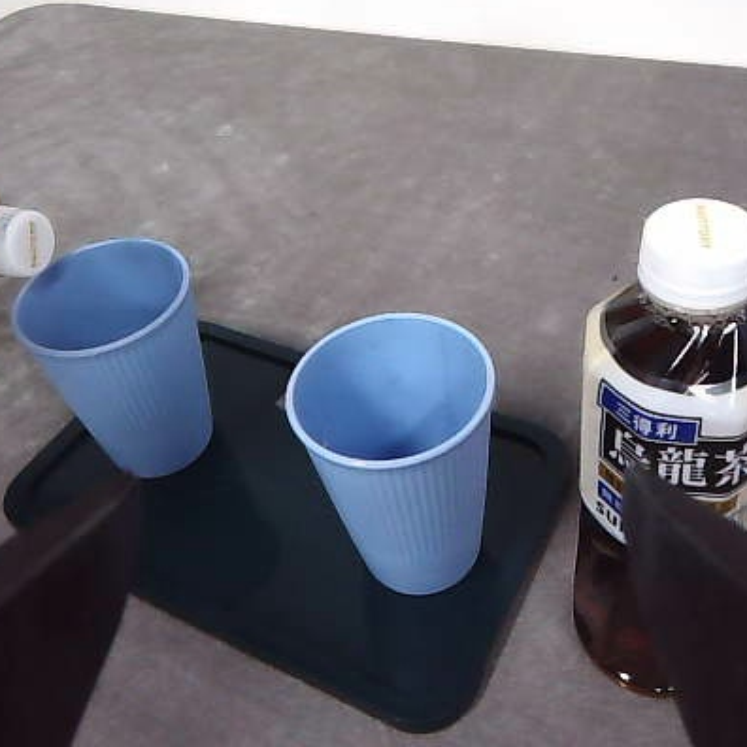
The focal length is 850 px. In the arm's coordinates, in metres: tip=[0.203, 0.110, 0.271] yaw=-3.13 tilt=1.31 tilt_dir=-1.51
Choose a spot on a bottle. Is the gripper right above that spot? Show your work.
Bottle: pixel (691, 359)
Spot straight below the gripper: below the picture
Gap right in the picture ≈ 0.074 m
Gap up in the picture ≈ 0.099 m
Picture right, in the arm's axes = (cos(yaw), sin(yaw)) = (cos(-3.13), sin(-3.13)) = (-1.000, -0.012)
Picture up, in the arm's axes = (-sin(yaw), cos(yaw)) = (0.012, -1.000)
Move = gap right × picture right + gap up × picture up = 0.074 × (-1.000, -0.012) + 0.099 × (0.012, -1.000) = (-0.073, -0.100) m
Target = tip + move = (0.203, 0.110) + (-0.073, -0.100) = (0.130, 0.010) m
Distance to move = √((-0.073)² + (-0.100)²) = 0.124 m
Lined up (within 0.02 m)? 0.124 ≥ 0.02, so no
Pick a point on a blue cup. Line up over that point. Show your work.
Blue cup: pixel (108, 323)
Spot straight below the gripper: below the picture
Gap right in the picture ≈ -0.172 m
Gap up in the picture ≈ 0.264 m
Picture right, in the arm's axes = (cos(yaw), sin(yaw)) = (cos(-3.13), sin(-3.13)) = (-1.000, -0.012)
Picture up, in the arm's axes = (-sin(yaw), cos(yaw)) = (0.012, -1.000)
Move = gap right × picture right + gap up × picture up = -0.172 × (-1.000, -0.012) + 0.264 × (0.012, -1.000) = (0.175, -0.262) m
Target = tip + move = (0.203, 0.110) + (0.175, -0.262) = (0.378, -0.152) m
Distance to move = √(0.175² + (-0.262)²) = 0.315 m
Lined up before moving (within 0.02 m)? 0.315 ≥ 0.02, so no
